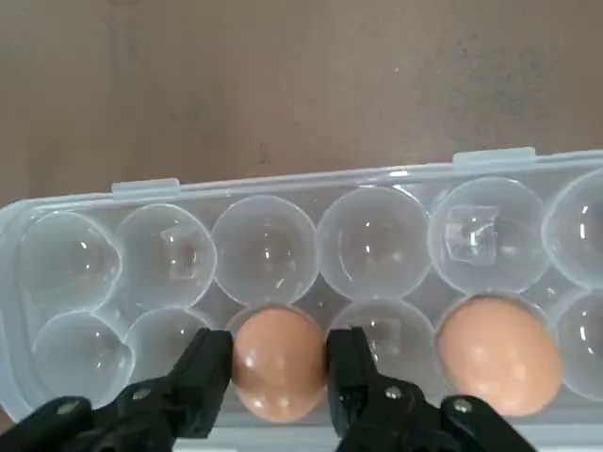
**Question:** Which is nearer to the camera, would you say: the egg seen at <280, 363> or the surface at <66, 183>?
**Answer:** egg seen at <280, 363>

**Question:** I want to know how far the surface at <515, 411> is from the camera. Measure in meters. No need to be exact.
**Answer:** 0.13

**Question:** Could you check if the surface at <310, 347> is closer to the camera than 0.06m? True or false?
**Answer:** false

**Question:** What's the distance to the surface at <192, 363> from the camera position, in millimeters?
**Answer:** 110

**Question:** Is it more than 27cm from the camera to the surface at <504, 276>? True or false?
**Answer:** false

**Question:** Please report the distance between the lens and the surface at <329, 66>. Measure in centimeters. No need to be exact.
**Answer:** 18

